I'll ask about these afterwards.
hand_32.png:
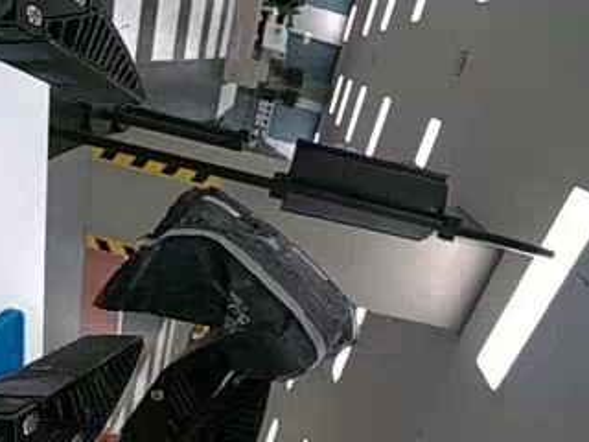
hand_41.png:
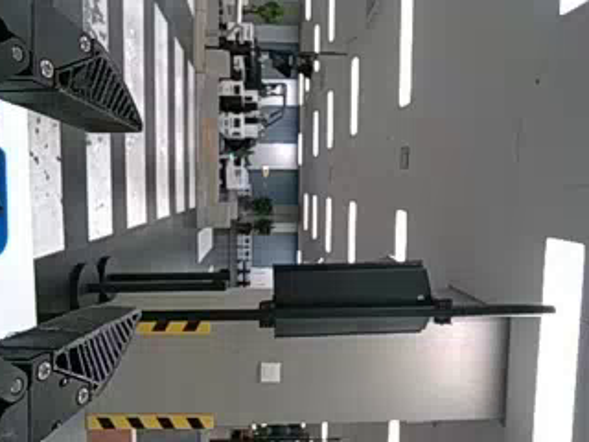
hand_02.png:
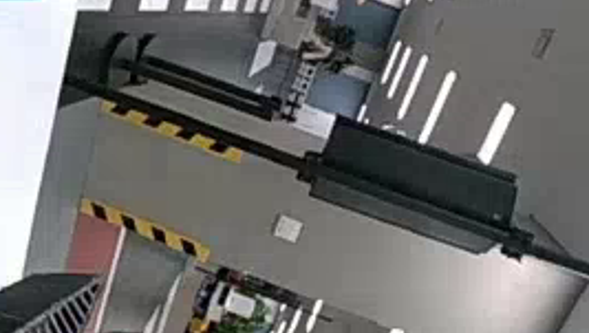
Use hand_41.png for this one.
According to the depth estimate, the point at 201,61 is 6.31 m from the camera.
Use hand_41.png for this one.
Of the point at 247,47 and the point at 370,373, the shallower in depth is the point at 370,373.
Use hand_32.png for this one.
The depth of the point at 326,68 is 11.20 m.
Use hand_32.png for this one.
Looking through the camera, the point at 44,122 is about 0.55 m away.
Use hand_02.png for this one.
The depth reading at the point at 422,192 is 1.70 m.
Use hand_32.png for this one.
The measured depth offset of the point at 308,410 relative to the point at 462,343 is 3.52 m.
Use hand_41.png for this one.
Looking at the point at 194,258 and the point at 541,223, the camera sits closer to the point at 541,223.
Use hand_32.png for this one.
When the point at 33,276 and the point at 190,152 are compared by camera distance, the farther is the point at 190,152.
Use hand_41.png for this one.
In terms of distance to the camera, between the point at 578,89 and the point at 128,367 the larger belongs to the point at 128,367.
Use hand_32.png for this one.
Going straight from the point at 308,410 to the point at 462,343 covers 4.21 m.
